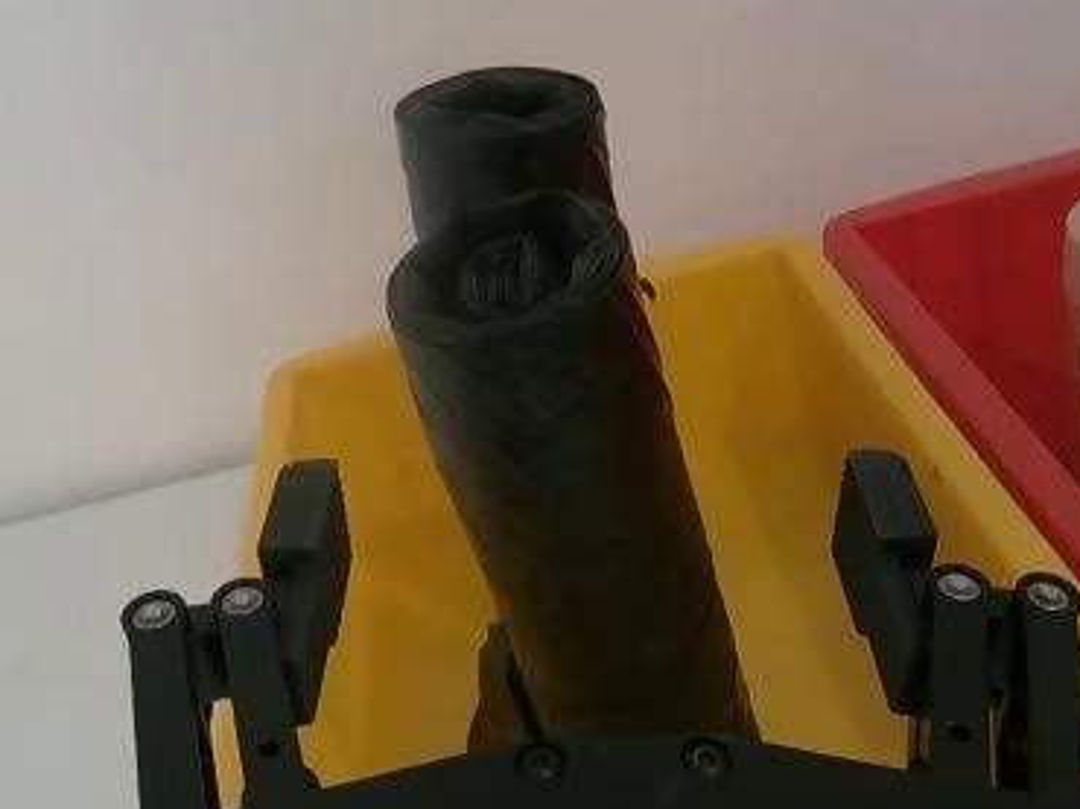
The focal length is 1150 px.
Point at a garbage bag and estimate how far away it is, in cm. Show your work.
Location: (576, 486)
Opposite edges: (457, 510), (680, 451)
Span in pixels = √((680 − 457)² + (510 − 451)²) = 231 px
True span ≈ 4.1 cm
Distance = focal length × true span / span in pixels = 1150 × 4.1 / 231 = 20.4 cm
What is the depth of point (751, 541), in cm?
39.9
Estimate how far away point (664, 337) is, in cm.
42.3
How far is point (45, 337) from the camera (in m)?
0.464
